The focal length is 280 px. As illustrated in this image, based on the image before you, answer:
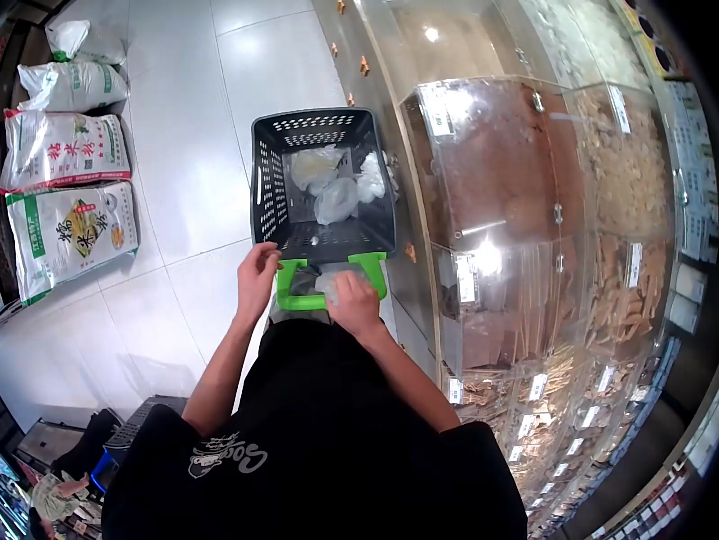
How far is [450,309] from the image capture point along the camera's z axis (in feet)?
2.134

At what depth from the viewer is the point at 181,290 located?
1.281 m

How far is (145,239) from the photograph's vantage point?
1172 millimetres

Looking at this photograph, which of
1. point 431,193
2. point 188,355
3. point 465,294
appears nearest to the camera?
point 465,294

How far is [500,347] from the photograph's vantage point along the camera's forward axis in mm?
615

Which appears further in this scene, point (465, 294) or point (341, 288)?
point (465, 294)

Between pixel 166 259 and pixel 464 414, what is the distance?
1561 mm

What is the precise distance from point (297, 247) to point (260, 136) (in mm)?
384

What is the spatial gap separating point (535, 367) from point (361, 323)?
20.72 inches

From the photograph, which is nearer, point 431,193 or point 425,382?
point 425,382

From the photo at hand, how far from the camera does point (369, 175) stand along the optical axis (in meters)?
0.768

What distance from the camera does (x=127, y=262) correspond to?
1.158 meters

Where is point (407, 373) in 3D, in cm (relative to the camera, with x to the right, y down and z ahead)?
(8.7, 17.8, 45.5)

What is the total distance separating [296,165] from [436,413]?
101.4 cm

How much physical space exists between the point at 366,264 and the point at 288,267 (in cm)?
19.0

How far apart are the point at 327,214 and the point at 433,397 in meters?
0.825

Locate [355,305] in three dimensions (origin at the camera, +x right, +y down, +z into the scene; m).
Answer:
(-0.007, 0.061, 0.473)

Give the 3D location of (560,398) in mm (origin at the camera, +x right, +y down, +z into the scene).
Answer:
(666, 389, 644)

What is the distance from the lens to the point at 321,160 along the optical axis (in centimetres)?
104.9

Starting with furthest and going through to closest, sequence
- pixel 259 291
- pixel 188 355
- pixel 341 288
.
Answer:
pixel 188 355
pixel 341 288
pixel 259 291

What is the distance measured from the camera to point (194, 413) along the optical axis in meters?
0.324

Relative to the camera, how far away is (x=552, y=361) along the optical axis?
0.655 m
